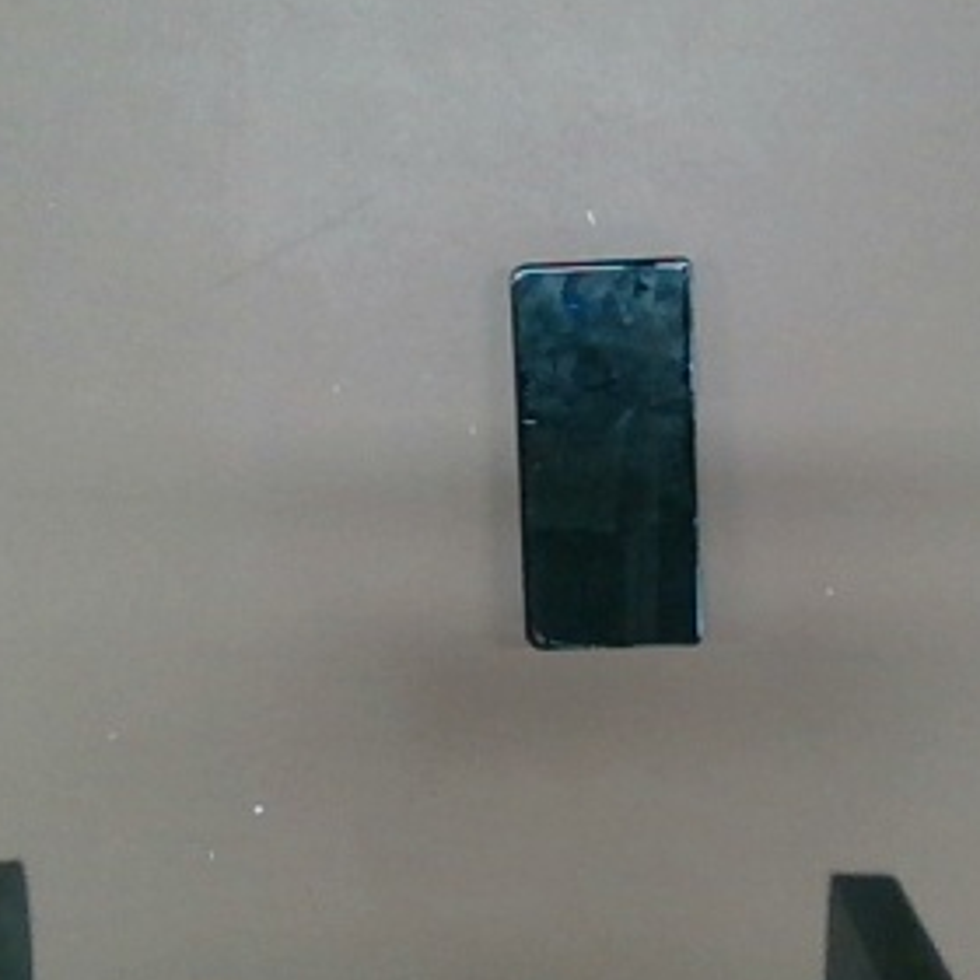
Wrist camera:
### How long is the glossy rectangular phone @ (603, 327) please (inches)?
6.1

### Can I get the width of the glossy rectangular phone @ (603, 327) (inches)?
2.8

